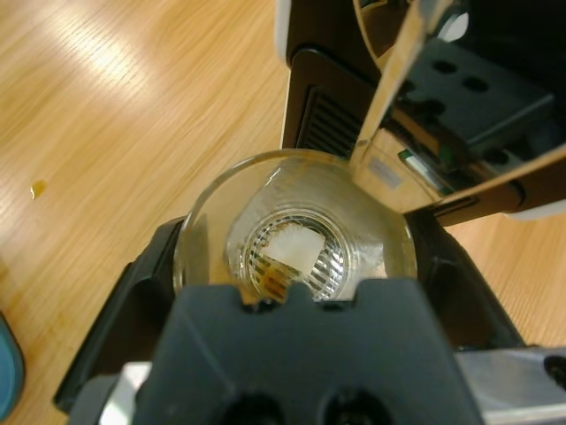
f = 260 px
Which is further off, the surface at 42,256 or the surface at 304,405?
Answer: The surface at 42,256.
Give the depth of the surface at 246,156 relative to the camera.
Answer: 20.0 centimeters.
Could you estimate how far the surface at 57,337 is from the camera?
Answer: 16.2 centimeters.
